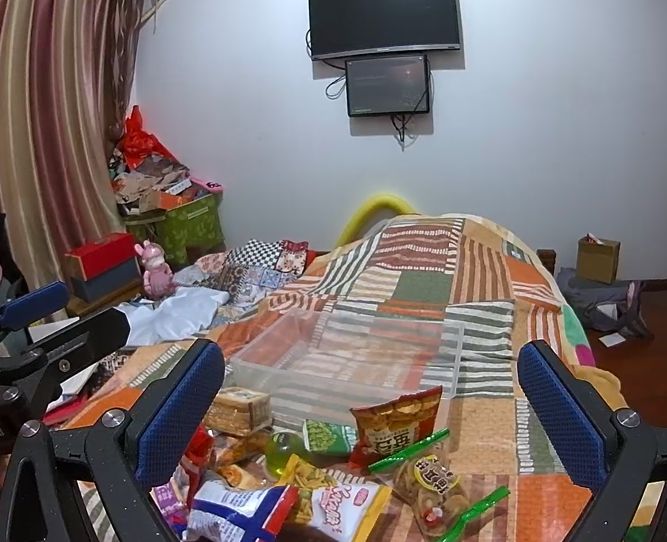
For this image, is the camera closer to the blue-and-white bag at [240, 522] or not, when compared with the green pea packet at [330, 437]? Yes or no?

yes

How much extra distance from the camera does the spot at pixel [502, 218] have compared with the red chip bag at [400, 426] in meters? No need to be exact. Answer in a sentence.

The front-to-back separation from the red chip bag at [400, 426] back to the spot at pixel [502, 218] is 1.3 metres.

The spot at pixel [486, 258] and the spot at pixel [156, 222]: which is further from the camera? Answer in a sentence.

Given the spot at pixel [486, 258] and the spot at pixel [156, 222], the farther one from the lens is the spot at pixel [156, 222].

How far is the spot at pixel [602, 300] from me, looking through this camera in meters? No need to be exact. Answer in a sentence.

The estimated depth of the spot at pixel [602, 300] from the camera is 1.2 metres.

How far is the spot at pixel [240, 61] from me, looking through this camera in meters? No need to be exact. Answer in a sentence.

The picture puts the spot at pixel [240, 61] at a depth of 1.7 metres.

How far away from the viewer does the spot at pixel [605, 125] sit in meters? No need to be exact. Answer in a sentence.

The picture puts the spot at pixel [605, 125] at a depth of 1.2 metres.

